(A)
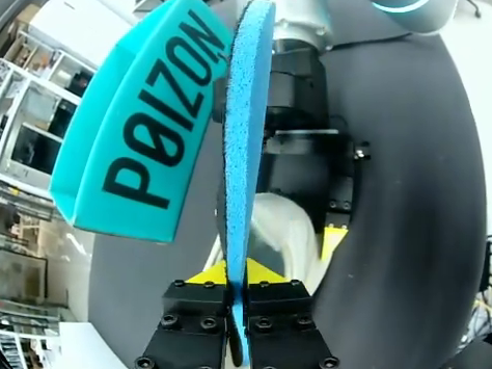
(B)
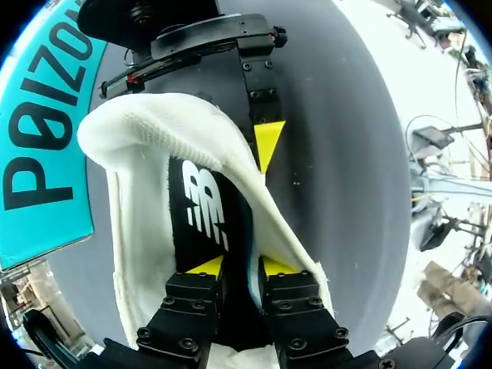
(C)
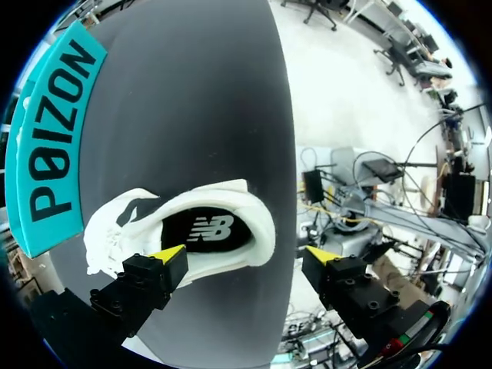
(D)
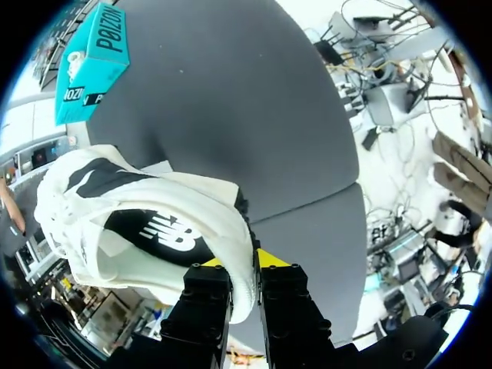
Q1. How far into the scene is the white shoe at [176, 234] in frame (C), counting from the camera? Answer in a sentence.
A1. The distance between the lens and the white shoe at [176, 234] in frame (C) is 7.0in.

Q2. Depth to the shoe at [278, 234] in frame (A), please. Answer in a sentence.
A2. The shoe at [278, 234] in frame (A) lies at roughly 6.0in from the camera.

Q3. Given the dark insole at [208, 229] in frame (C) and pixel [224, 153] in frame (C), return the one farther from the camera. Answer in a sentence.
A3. Depth comparison of the dark insole at [208, 229] in frame (C) and pixel [224, 153] in frame (C): the farther is pixel [224, 153] in frame (C).

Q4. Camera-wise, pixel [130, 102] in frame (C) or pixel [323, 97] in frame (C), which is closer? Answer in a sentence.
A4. Checking pixel [130, 102] in frame (C) against pixel [323, 97] in frame (C), the one with less depth is pixel [130, 102] in frame (C).

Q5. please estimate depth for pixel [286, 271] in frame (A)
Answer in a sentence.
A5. Seen from the camera, pixel [286, 271] in frame (A) lies at a depth of 5.8in.

